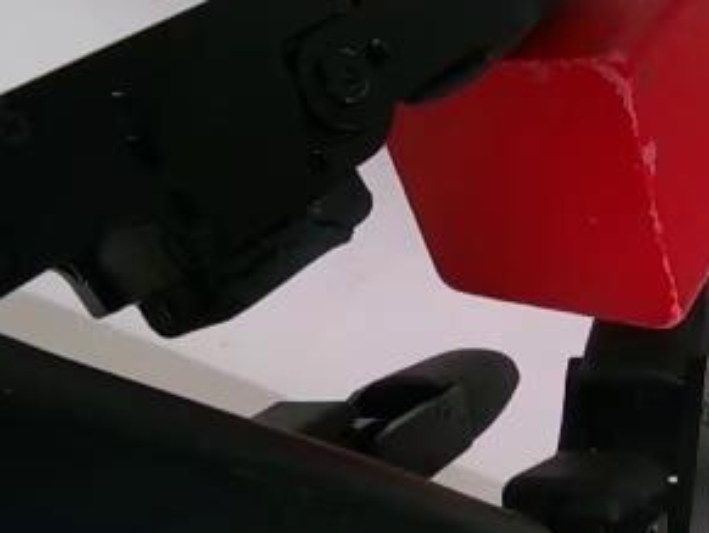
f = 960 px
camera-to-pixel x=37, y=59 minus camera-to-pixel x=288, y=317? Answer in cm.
-16.9 cm, approximately.
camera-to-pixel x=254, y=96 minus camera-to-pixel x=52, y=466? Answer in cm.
3.0 cm, approximately.
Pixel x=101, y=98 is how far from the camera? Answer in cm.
Roughly 8.1 cm from the viewpoint.
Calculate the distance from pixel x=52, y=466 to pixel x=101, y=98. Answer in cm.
That's roughly 3.4 cm.
